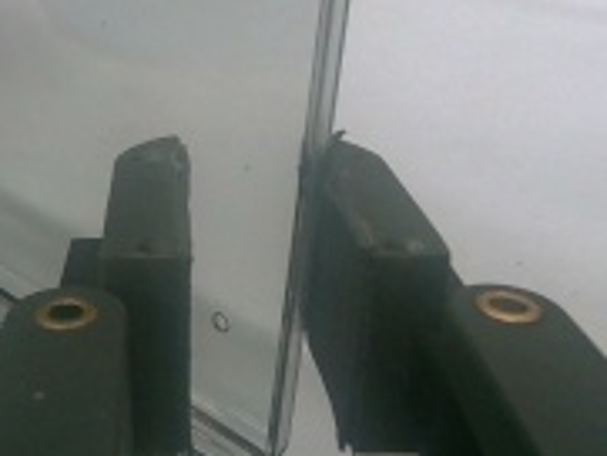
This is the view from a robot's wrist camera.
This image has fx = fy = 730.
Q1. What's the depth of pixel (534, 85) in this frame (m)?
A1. ~0.212 m

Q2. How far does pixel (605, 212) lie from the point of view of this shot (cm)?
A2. ~18.2 cm

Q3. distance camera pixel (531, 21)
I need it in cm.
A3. ~23.0 cm

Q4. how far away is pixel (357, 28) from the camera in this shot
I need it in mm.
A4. ~245 mm

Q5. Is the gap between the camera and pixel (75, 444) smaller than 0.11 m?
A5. Yes

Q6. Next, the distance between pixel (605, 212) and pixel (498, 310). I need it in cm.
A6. ~11.5 cm

